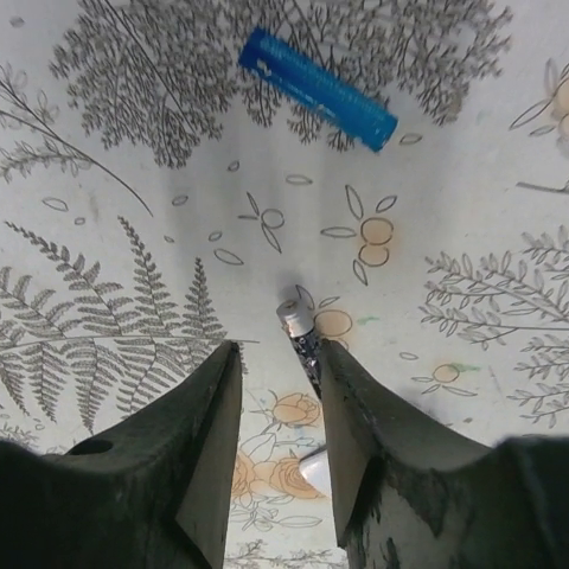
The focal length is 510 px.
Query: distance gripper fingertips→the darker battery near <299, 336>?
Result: I estimate 2 cm.
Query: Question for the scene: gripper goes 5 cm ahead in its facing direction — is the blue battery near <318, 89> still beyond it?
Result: No
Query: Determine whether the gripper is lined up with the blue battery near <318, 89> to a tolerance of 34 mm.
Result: No
